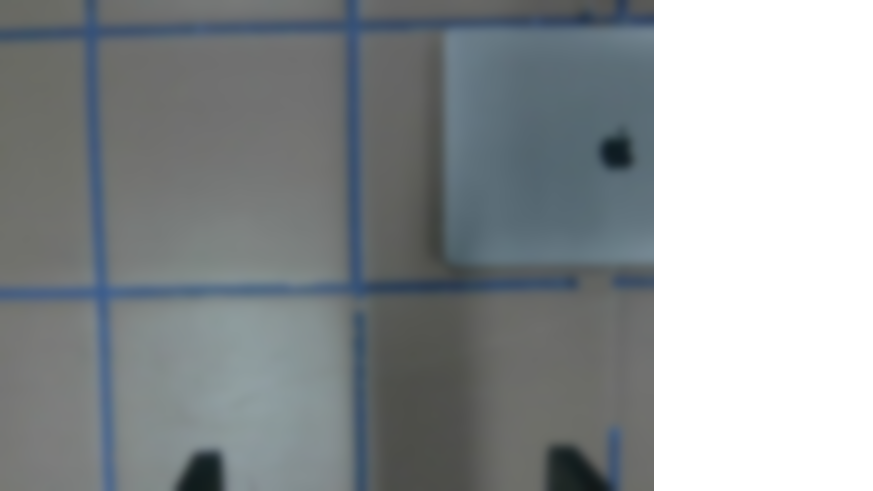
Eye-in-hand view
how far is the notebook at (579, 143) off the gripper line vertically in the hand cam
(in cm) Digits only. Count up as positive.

13.5

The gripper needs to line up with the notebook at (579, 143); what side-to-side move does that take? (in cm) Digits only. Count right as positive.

20.1

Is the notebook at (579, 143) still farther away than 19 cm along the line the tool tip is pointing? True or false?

true

